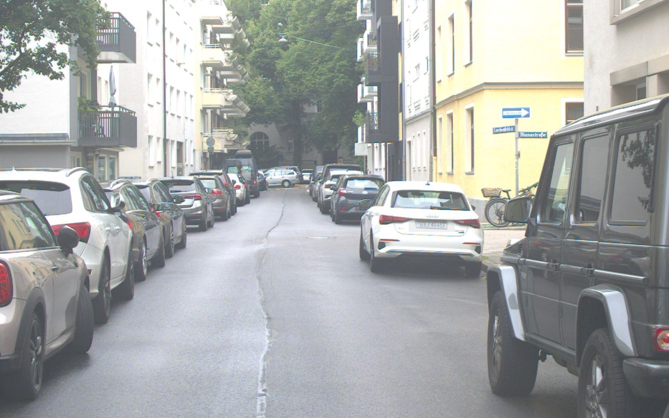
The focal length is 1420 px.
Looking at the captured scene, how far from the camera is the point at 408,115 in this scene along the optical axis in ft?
229

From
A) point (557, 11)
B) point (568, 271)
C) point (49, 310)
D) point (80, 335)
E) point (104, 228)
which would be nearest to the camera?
point (568, 271)

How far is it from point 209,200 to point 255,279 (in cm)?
1676

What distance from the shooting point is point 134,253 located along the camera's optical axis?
16.8 metres

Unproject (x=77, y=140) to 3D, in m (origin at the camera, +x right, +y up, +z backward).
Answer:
(-7.42, 1.96, -41.02)

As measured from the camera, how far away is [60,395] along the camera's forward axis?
9.95 m

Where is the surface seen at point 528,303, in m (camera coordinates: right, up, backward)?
(1.34, -0.65, -9.87)

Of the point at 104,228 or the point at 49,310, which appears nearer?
the point at 49,310

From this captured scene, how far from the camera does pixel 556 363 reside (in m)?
10.1

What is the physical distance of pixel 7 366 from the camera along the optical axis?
30.1 ft

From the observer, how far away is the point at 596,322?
25.5 ft

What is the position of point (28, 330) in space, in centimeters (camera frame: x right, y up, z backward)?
(-199, -79, -925)

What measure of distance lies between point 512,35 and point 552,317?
3177 cm

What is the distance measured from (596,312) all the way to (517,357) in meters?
2.28

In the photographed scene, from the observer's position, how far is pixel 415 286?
19845mm

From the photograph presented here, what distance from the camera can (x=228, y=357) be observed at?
1190 cm

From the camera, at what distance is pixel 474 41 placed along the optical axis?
4563 centimetres

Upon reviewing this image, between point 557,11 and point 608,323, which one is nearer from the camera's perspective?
point 608,323

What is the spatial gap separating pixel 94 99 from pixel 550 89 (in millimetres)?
13583

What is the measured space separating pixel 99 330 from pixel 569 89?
98.7 ft

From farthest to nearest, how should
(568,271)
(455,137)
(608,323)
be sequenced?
1. (455,137)
2. (568,271)
3. (608,323)

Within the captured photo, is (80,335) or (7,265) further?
(80,335)

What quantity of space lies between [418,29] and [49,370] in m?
56.9
